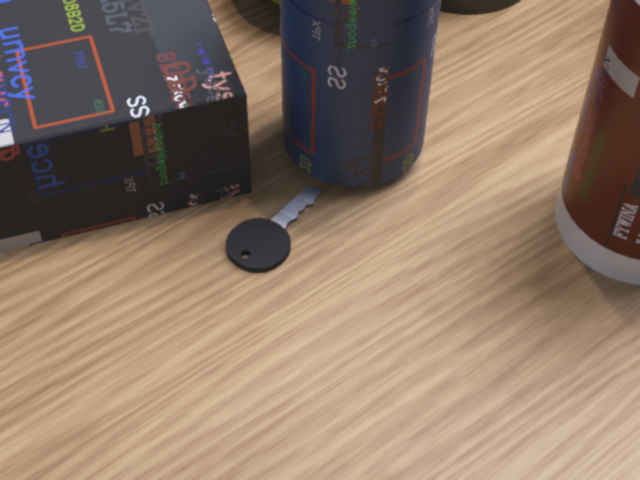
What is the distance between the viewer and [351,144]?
0.44m

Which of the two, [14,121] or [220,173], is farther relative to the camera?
[220,173]

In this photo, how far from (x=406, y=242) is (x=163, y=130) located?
0.11 meters

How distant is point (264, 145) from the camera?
480 millimetres

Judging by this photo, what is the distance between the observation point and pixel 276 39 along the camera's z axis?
1.721 feet

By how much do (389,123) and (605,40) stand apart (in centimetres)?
9.1

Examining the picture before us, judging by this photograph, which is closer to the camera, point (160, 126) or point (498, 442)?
point (498, 442)

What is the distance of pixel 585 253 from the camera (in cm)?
43.7

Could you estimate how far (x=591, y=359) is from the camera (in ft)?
1.35

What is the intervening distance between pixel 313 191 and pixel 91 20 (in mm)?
113

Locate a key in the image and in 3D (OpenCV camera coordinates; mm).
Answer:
[267, 236], at (-21, -1, 444)

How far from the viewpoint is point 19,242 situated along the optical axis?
43.9 cm

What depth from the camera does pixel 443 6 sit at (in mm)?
536

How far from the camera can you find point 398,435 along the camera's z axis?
0.39m

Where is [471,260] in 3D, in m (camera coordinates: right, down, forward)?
(0.060, 0.008, 0.441)

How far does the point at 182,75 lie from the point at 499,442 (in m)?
0.18

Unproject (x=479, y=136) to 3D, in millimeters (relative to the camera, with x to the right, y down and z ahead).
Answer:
(70, -45, 485)

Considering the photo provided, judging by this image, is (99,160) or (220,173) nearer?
(99,160)
